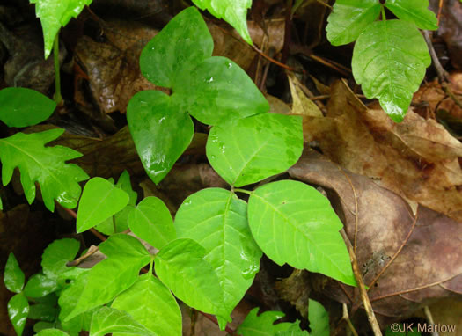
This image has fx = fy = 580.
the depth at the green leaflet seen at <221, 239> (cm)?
27.6cm
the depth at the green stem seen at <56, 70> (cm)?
33.0cm
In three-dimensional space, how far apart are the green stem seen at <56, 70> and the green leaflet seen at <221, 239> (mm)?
141mm
